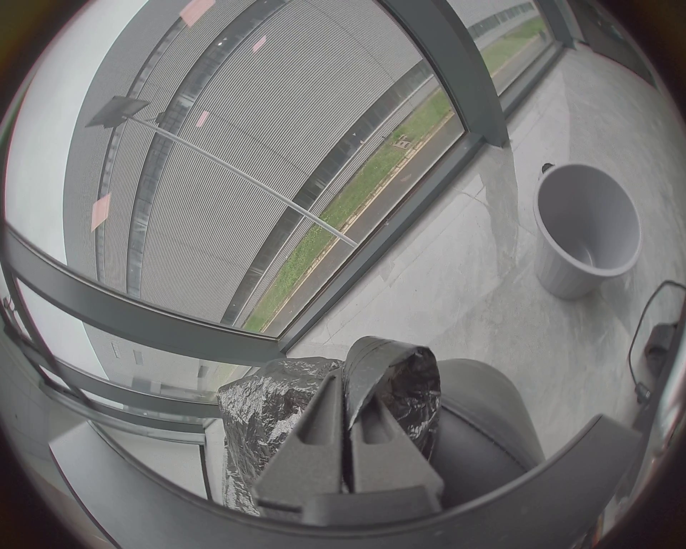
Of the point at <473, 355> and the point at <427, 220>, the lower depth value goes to the point at <473, 355>.
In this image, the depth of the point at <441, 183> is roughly 60.4 cm.
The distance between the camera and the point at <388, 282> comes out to 68.1 cm.
